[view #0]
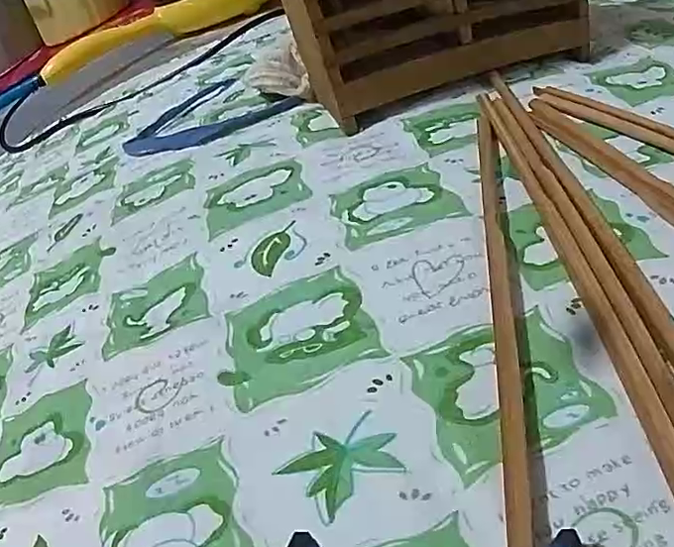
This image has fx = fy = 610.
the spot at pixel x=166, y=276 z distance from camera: 0.23 m.
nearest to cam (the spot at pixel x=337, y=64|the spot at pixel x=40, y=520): The spot at pixel x=40, y=520.
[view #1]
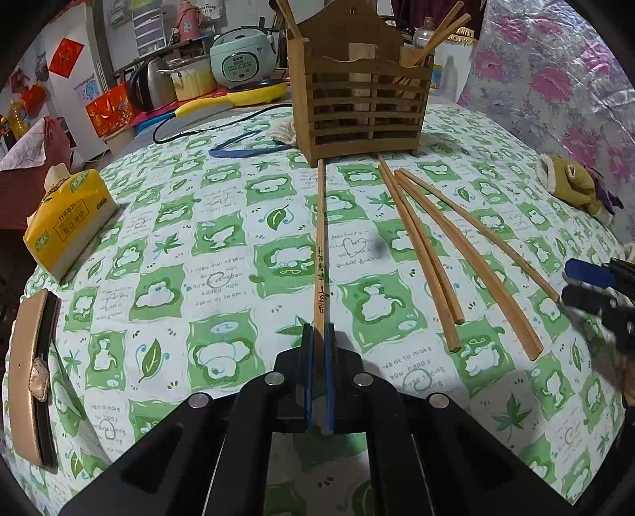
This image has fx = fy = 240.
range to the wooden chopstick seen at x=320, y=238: 0.17 m.
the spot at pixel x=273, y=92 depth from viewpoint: 0.45 m.
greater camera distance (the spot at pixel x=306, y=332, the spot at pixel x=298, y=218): The spot at pixel x=298, y=218.
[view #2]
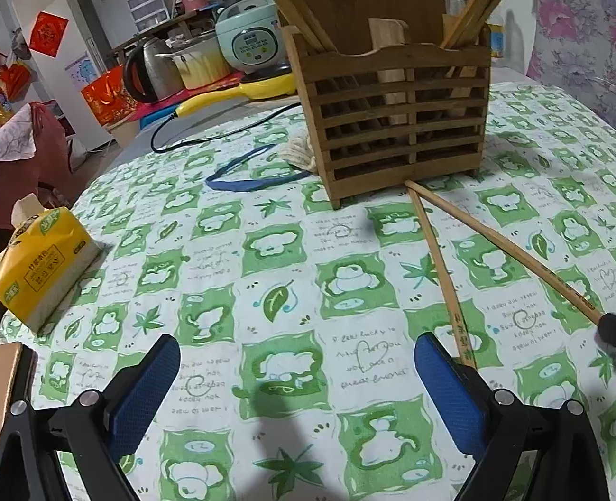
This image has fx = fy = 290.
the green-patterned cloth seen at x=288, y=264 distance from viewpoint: 0.19 m.
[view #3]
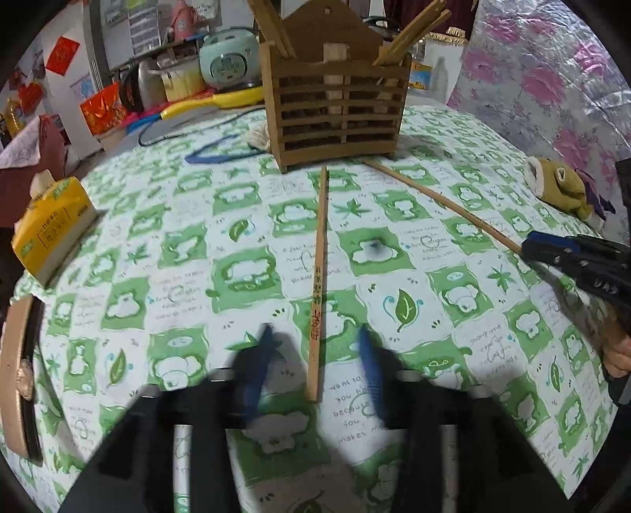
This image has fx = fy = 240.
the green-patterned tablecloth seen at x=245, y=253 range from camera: 0.17 m.
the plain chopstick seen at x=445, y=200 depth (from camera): 0.21 m.
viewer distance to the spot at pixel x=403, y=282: 0.15 m.
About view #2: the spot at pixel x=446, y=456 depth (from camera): 0.10 m.
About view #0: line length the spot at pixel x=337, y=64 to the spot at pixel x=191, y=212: 0.09 m.
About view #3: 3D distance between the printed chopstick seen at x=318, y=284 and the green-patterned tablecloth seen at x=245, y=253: 0.06 m.
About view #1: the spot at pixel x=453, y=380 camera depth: 0.11 m.
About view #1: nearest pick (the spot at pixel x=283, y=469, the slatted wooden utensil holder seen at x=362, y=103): The spot at pixel x=283, y=469.
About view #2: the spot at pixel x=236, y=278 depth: 0.19 m.
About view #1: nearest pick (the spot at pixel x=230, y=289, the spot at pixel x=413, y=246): The spot at pixel x=230, y=289.
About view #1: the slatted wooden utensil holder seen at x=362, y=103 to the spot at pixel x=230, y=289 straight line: 0.21 m.
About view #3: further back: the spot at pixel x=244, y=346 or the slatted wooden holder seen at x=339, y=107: The slatted wooden holder seen at x=339, y=107.
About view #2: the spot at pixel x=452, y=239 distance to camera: 0.18 m.
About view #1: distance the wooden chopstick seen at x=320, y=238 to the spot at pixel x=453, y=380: 0.13 m.
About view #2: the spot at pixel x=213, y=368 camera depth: 0.15 m.
